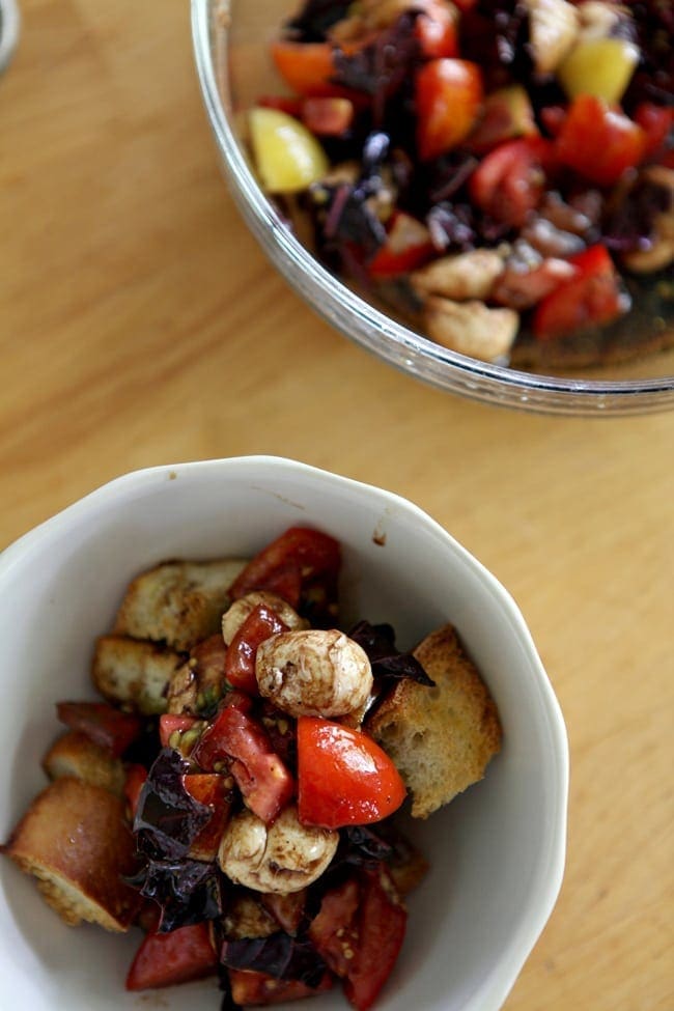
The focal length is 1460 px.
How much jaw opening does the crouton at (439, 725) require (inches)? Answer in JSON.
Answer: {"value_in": 1.2}
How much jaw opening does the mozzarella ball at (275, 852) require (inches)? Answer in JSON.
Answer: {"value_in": 0.9}
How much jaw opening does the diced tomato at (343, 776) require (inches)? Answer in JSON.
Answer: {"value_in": 0.9}
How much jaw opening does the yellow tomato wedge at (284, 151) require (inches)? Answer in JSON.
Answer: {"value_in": 0.7}
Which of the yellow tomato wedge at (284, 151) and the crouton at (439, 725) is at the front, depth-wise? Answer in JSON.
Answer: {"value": "crouton"}
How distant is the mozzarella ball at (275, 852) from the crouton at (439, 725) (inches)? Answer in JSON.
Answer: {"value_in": 2.0}
